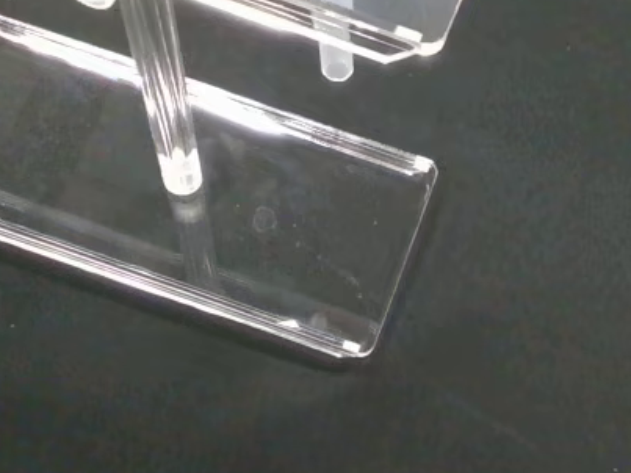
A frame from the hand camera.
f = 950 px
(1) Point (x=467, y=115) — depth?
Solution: Approx. 42.9 cm.
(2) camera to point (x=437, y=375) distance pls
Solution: Approx. 37.3 cm.
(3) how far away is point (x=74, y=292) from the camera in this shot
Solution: Approx. 38.6 cm.
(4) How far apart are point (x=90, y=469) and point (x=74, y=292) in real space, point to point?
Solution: Approx. 7.1 cm.
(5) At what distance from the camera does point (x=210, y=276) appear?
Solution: Approx. 38.9 cm.
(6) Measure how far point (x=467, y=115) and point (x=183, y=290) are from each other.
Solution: Approx. 14.9 cm.
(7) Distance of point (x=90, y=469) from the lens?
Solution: Approx. 35.4 cm.
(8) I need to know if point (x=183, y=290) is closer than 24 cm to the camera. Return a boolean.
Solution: False
